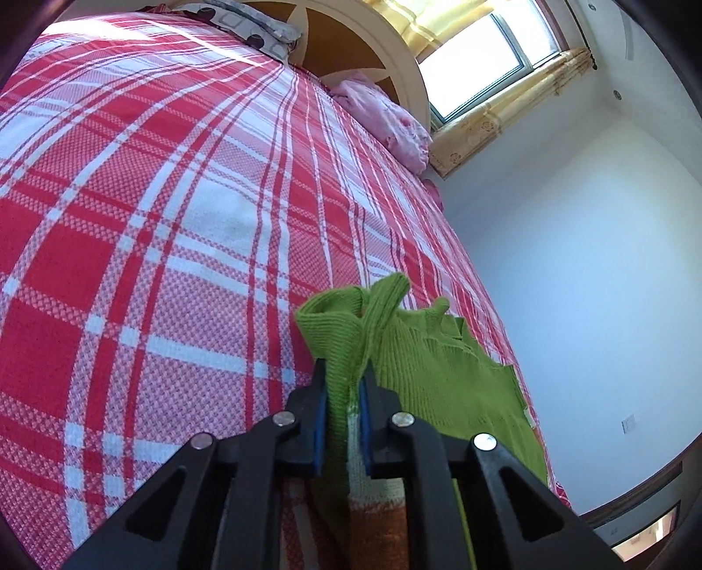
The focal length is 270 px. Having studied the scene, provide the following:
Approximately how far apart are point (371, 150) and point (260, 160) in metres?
0.579

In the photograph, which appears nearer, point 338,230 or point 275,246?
point 275,246

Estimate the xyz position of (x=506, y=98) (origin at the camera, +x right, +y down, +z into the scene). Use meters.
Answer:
(1.060, -1.304, 1.122)

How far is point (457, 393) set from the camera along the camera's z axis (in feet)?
0.637

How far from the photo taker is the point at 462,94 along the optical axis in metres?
1.273

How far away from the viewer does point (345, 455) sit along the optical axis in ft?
0.288

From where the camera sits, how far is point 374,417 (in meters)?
0.078

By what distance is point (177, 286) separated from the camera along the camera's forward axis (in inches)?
3.69

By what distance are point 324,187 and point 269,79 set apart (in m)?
0.423

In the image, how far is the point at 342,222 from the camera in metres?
0.235

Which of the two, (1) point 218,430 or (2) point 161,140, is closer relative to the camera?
(1) point 218,430

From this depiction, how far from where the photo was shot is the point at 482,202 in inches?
74.55

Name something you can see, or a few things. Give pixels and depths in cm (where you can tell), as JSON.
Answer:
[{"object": "red plaid bed", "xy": [175, 219], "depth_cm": 10.6}, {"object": "patterned pillow", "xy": [263, 26]}, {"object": "pink pillow", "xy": [386, 118], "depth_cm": 97.4}, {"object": "white wall", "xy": [570, 262], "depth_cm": 123.3}, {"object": "green knit sweater", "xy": [438, 373], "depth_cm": 18.9}]

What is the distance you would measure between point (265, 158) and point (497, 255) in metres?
1.895

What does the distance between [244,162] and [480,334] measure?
43.9 cm

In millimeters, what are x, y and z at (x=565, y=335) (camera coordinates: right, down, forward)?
(1291, 204, 1153)

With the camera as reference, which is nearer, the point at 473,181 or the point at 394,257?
the point at 394,257

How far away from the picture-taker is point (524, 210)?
1594 millimetres
